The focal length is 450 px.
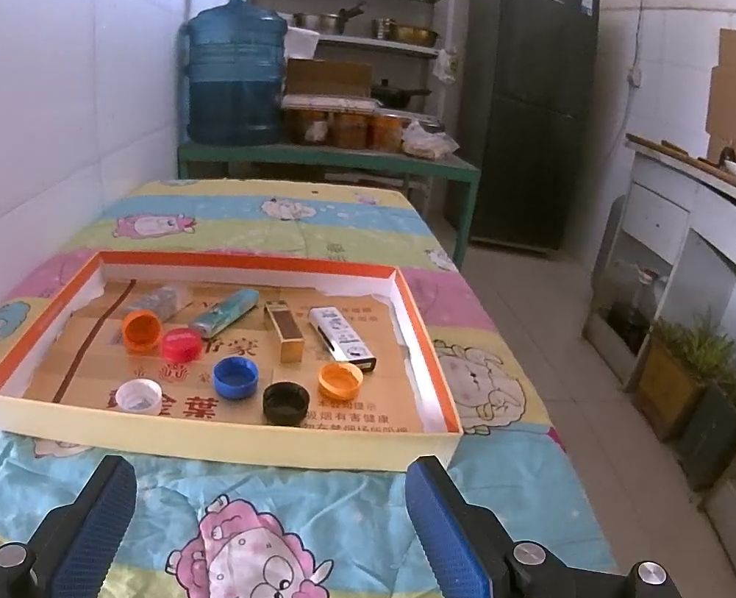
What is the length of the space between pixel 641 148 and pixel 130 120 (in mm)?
1412

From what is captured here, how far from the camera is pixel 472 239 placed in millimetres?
2255

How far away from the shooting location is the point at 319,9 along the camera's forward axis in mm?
2031

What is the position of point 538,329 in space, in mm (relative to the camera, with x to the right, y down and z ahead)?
(638, 101, 1601)

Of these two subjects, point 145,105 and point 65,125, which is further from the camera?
point 145,105

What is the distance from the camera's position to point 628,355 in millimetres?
1334

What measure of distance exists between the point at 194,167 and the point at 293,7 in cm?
147.2

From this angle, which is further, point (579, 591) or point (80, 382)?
point (80, 382)

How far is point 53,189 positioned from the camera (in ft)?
1.493

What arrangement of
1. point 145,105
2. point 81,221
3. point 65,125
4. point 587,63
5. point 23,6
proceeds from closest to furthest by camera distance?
point 23,6 < point 65,125 < point 81,221 < point 145,105 < point 587,63

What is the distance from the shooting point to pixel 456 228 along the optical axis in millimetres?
2399

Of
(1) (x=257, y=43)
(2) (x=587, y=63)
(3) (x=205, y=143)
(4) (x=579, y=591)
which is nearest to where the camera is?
(4) (x=579, y=591)

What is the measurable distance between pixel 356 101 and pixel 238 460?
112.5 cm

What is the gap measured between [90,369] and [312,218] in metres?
0.421

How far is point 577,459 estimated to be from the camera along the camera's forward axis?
102.6 cm

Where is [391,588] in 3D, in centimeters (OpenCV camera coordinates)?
(1.8, 13.7, 18.7)

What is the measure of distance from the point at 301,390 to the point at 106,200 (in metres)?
0.552

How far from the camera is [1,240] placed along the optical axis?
351 millimetres

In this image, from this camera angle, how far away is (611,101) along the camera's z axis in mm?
1960

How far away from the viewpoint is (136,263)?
40.1 cm

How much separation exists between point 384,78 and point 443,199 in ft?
2.433

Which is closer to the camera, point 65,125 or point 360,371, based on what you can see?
point 360,371

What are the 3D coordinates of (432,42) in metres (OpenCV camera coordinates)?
(0.373, -1.251, 1.965)
